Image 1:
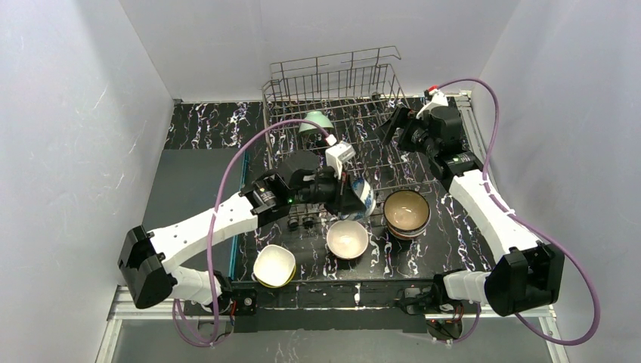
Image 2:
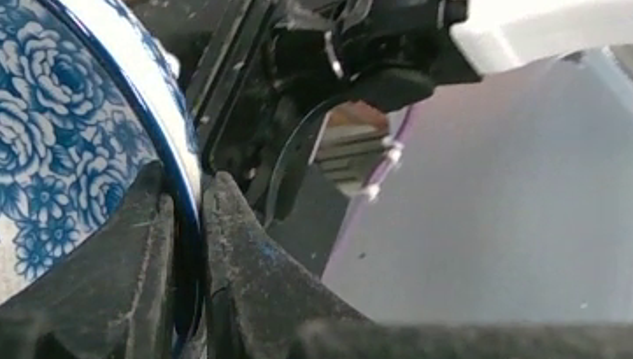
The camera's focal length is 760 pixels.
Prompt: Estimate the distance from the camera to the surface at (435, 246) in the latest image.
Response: 59.2 centimetres

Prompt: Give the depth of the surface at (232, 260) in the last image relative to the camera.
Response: 9.7 centimetres

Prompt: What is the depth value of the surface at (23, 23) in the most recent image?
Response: 14.9 centimetres

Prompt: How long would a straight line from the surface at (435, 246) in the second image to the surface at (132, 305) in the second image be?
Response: 52.4 centimetres

